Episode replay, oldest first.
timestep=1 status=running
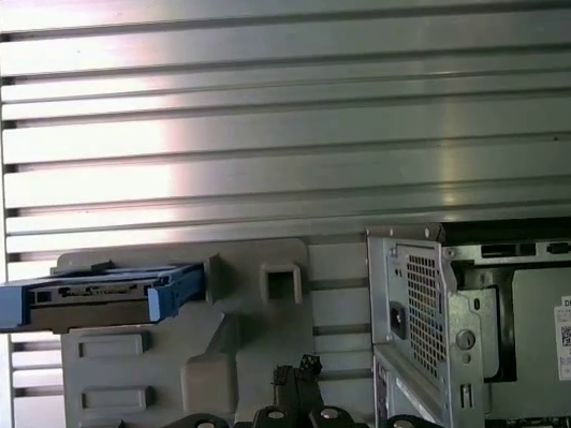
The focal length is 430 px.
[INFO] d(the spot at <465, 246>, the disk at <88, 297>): 19.2 cm.
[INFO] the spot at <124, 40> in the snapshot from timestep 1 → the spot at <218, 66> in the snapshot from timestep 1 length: 8.8 cm.
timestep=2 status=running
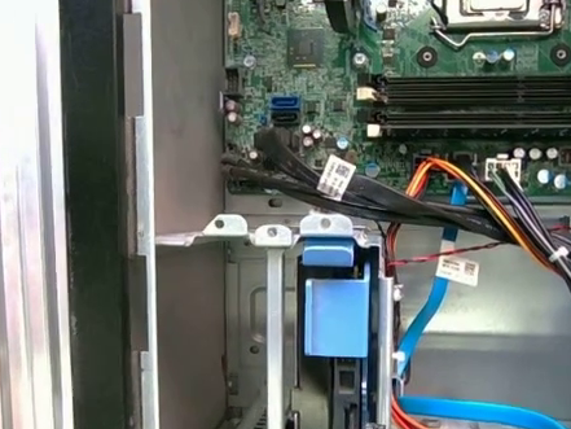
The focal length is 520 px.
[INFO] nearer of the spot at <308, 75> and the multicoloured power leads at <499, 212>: The multicoloured power leads at <499, 212>.
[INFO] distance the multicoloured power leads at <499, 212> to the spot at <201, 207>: 15.5 cm.
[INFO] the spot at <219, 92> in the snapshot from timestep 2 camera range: 31.2 cm.
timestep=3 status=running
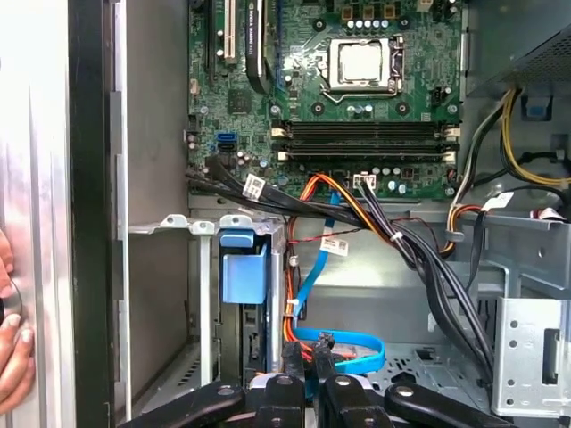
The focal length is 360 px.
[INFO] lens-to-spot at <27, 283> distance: 37.1 cm.
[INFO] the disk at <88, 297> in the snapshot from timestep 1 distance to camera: 21.6 cm.
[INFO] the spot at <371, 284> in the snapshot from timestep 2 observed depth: 17.7 cm.
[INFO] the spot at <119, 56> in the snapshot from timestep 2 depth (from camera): 16.6 cm.
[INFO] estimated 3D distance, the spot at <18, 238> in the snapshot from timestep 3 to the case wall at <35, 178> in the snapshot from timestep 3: 6.7 cm.
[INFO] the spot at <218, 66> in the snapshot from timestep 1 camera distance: 37.7 cm.
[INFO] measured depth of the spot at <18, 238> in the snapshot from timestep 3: 36.8 cm.
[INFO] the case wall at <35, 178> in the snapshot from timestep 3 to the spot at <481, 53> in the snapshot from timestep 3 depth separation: 7.3 cm.
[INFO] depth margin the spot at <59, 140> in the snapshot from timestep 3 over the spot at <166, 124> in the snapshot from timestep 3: 7.2 cm.
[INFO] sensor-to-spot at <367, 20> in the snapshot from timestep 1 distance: 38.2 cm.
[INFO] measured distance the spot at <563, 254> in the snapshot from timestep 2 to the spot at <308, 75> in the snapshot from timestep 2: 17.3 cm.
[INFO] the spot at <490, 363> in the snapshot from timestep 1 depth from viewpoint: 20.6 cm.
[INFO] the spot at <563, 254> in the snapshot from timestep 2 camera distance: 23.4 cm.
